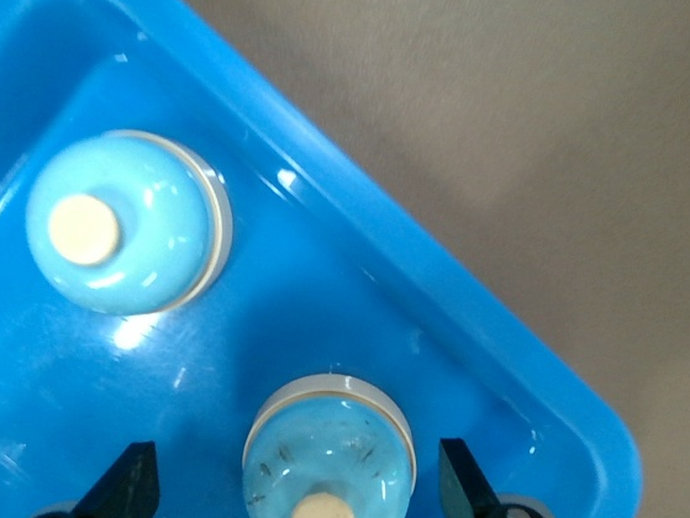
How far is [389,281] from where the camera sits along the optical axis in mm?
166

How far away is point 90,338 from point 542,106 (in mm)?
188

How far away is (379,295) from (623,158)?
0.098 metres

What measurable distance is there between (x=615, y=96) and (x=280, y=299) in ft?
0.449

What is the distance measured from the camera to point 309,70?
0.168m

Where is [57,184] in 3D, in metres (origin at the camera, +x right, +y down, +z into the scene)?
(-0.084, -0.022, 0.137)

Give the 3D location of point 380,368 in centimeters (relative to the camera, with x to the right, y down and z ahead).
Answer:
(1.3, 4.2, 18.0)

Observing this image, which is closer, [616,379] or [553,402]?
[553,402]

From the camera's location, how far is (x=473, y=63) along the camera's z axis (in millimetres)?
167

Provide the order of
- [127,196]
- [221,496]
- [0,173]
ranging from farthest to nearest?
[221,496] → [0,173] → [127,196]

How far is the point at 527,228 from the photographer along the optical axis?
17.4cm

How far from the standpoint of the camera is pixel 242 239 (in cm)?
17.5

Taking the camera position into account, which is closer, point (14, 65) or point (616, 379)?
point (14, 65)

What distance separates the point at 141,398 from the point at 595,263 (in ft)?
0.590

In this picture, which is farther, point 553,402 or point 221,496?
point 221,496

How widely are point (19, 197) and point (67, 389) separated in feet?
0.250

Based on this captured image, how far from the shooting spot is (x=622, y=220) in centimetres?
17.3

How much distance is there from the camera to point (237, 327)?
0.180m

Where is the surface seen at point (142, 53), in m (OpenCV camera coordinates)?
(-0.067, -0.068, 0.158)

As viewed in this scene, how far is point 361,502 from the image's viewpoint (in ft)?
0.457

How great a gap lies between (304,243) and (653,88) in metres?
0.131

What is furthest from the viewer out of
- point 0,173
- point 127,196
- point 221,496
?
point 221,496

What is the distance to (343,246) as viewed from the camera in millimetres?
170
